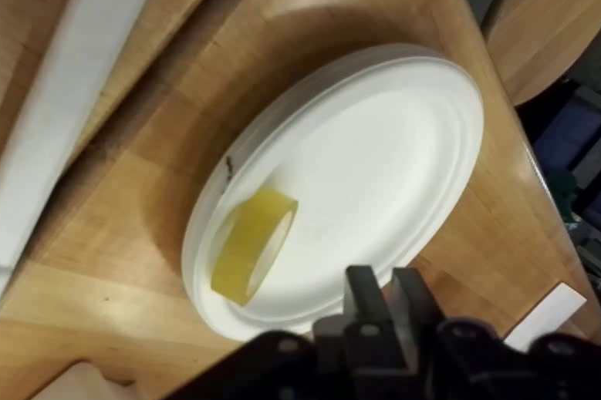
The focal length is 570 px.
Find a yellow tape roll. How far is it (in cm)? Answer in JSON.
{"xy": [265, 214], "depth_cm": 20.5}
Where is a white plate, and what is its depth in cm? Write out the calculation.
Location: (362, 145)
Opposite edges: (200, 313), (461, 69)
Size in pixels = √((461 − 200)² + (313 − 69)²) = 357 px
Actual size ≈ 14.2 cm
Depth = focal length × actual size ÷ size in pixels = 570 × 14.2 ÷ 357 = 22.7 cm
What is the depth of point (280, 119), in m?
0.189
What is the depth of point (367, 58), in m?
0.198
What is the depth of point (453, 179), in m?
0.280
